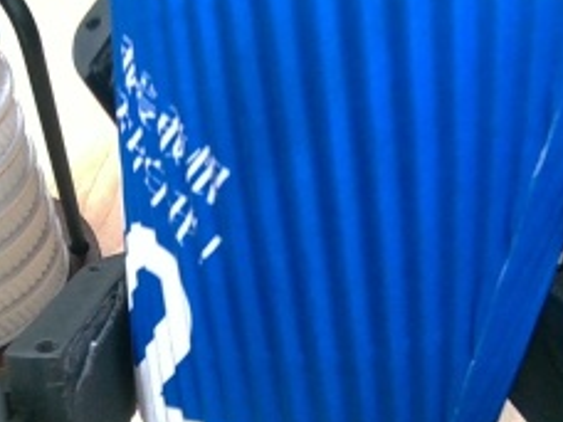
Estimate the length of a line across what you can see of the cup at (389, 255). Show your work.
Actual size ~ 5.2 cm
Edges: (127, 255), (561, 255)
Size in the image = 561 - 127 = 434 px
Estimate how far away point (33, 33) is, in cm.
16.3
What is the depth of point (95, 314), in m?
0.07
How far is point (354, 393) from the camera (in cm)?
6.0
